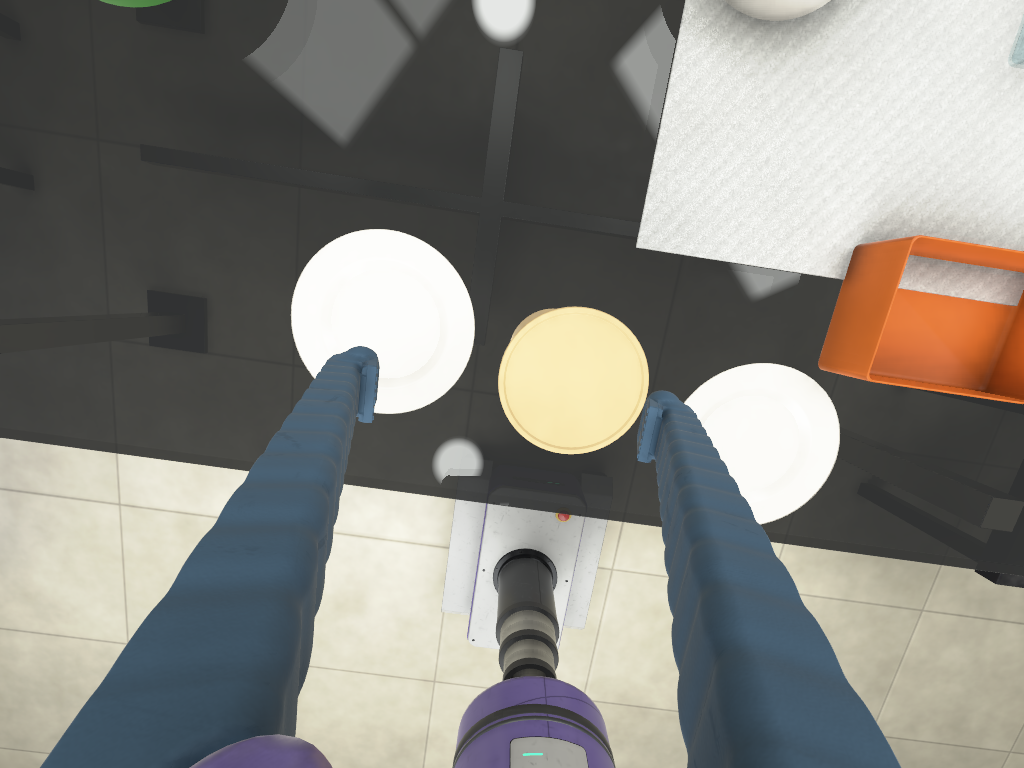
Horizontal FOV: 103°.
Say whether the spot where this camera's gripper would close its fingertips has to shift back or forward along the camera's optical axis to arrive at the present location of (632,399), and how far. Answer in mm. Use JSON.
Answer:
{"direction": "forward", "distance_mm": 93}

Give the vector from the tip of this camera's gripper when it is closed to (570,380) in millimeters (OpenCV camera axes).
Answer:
(57, -15, 90)

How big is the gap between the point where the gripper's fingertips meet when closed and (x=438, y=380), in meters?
0.32

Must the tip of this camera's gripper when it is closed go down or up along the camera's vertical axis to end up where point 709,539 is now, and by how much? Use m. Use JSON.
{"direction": "down", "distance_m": 0.031}

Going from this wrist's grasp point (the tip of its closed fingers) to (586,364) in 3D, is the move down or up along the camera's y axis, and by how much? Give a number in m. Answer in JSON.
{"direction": "up", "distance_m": 0.030}

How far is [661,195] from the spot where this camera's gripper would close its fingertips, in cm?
42.1

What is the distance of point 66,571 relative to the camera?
1.53 m

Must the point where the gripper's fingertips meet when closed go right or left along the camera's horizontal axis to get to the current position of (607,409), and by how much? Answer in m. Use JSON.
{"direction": "right", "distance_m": 0.094}

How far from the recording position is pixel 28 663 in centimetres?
161.4

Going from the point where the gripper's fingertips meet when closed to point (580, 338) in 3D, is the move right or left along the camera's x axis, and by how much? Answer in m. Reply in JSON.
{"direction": "right", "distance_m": 0.065}

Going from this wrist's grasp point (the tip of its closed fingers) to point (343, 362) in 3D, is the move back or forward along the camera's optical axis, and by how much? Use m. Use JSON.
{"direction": "back", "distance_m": 0.040}

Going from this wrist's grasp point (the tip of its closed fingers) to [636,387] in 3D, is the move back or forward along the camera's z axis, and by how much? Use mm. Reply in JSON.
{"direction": "forward", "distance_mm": 91}

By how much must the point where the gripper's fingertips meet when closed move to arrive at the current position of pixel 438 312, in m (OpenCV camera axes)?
(-0.105, -0.114, 0.286)

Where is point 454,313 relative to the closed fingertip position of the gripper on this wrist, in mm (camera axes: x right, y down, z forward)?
(-80, -111, 276)

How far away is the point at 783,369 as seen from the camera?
1.946 feet

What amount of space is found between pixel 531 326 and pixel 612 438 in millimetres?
136

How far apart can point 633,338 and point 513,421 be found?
0.453 feet

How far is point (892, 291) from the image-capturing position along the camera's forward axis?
503 mm

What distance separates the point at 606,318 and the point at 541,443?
0.14 m

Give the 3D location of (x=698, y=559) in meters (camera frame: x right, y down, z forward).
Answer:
(0.047, 0.045, 0.104)
